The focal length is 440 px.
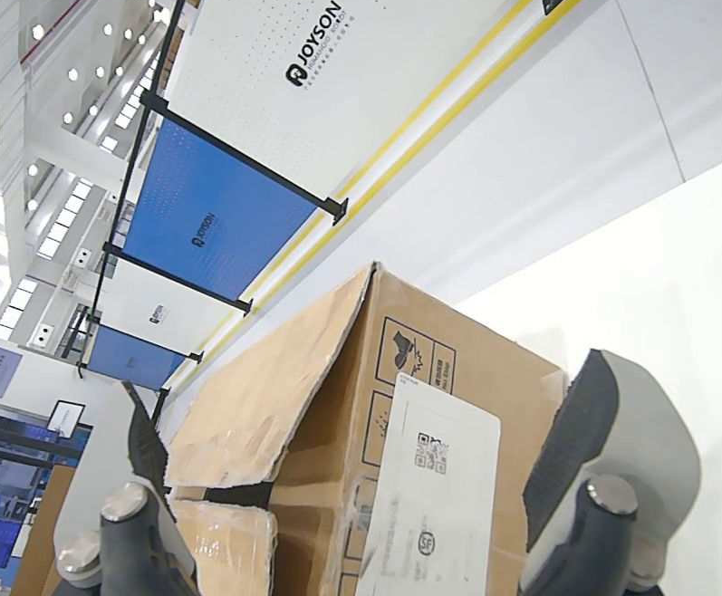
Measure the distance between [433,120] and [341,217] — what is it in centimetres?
80.1

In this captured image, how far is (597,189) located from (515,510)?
3.599 feet

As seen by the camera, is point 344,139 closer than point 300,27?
No

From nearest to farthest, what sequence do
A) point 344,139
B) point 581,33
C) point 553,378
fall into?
point 553,378 → point 581,33 → point 344,139

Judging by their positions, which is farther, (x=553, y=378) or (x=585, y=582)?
(x=553, y=378)

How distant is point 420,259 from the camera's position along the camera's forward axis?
5.550 ft

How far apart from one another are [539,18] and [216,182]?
1.778m

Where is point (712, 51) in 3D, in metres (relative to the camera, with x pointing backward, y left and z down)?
(-0.990, -0.811, -0.574)

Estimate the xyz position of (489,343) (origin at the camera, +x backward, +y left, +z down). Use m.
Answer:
(-0.250, -0.071, 0.030)

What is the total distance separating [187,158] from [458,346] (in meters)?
2.498

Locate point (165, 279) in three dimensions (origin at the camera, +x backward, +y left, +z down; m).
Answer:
(-3.165, 1.443, -0.090)

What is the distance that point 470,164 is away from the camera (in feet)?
5.517

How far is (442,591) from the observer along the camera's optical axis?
18.1 cm

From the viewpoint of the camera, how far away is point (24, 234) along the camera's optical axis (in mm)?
5384

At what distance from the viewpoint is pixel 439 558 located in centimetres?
18.6

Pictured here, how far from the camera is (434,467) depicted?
0.200 meters

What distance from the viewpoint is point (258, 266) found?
3.091m

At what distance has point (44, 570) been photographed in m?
0.877

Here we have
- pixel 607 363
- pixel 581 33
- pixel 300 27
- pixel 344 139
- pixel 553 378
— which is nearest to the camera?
pixel 607 363

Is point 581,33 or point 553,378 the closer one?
point 553,378

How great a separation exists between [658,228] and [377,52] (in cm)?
195.2

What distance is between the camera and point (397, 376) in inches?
8.07

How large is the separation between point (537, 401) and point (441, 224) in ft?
4.806
